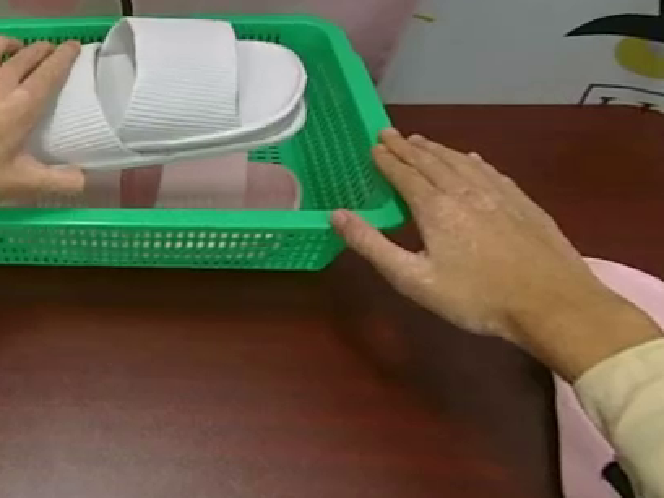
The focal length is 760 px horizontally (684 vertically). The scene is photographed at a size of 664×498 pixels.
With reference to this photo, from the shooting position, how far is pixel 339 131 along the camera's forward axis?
2.081 feet

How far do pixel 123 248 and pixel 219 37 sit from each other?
0.181 metres

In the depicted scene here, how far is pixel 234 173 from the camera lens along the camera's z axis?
1.929 feet

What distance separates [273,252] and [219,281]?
54 mm

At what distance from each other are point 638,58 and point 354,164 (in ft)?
1.069

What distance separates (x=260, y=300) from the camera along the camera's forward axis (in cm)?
60.3

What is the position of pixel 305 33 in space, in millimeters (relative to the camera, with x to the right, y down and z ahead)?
(-15, -200, 667)

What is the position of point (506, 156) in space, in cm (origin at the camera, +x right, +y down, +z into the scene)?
(16.2, -10.3, 84.8)

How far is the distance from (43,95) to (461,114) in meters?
0.512

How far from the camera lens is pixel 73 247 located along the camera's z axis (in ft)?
1.765

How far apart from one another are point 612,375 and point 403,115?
18.46 inches

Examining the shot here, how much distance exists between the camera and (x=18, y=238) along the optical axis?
1.702 ft

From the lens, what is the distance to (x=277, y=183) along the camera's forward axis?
0.613 metres

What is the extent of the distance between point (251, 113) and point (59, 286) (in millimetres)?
209

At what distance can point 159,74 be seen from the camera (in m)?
0.472

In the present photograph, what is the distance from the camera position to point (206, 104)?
488mm

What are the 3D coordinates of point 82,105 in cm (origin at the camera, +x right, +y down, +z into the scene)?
(-14.8, -9.7, 46.5)

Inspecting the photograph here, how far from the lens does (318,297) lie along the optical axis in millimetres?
613
